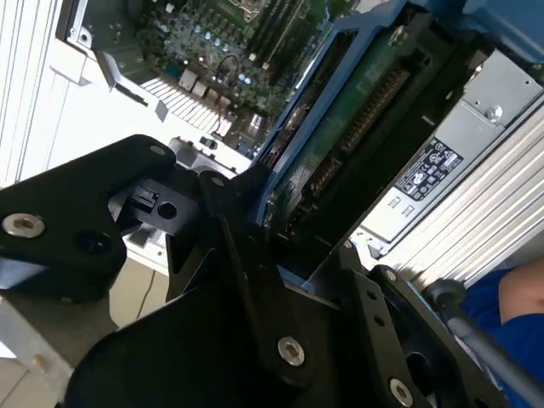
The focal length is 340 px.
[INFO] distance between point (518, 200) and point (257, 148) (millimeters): 462
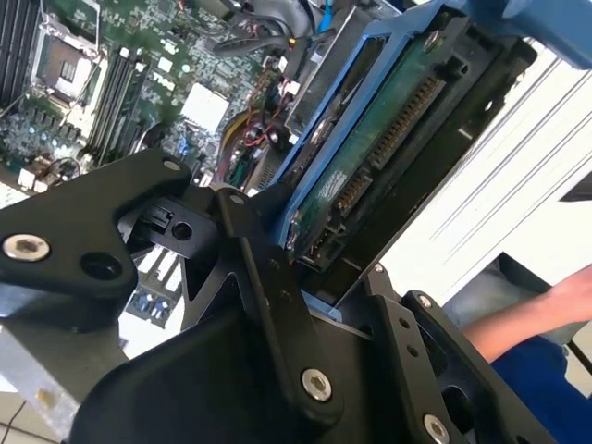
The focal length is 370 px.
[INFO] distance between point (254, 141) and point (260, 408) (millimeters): 391
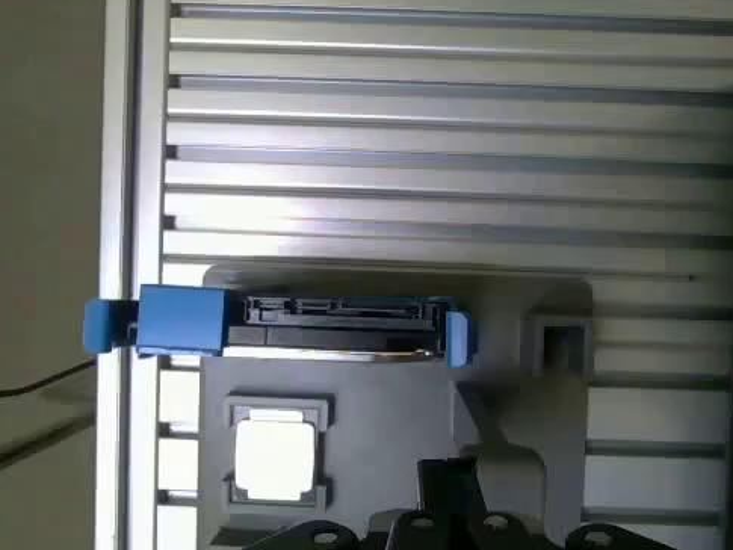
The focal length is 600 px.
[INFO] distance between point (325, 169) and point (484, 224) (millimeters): 94
